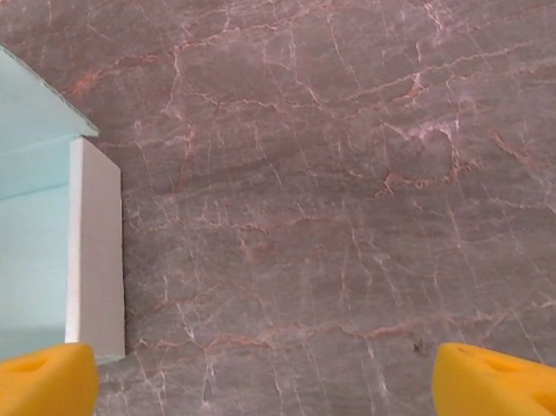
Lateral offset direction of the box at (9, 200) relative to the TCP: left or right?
Left.
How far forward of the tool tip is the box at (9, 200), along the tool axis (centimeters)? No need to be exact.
Approx. 16 centimeters.
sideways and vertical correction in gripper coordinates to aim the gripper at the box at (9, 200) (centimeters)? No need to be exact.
Left by 15 centimeters and down by 4 centimeters.
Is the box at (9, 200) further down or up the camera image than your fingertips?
Up.
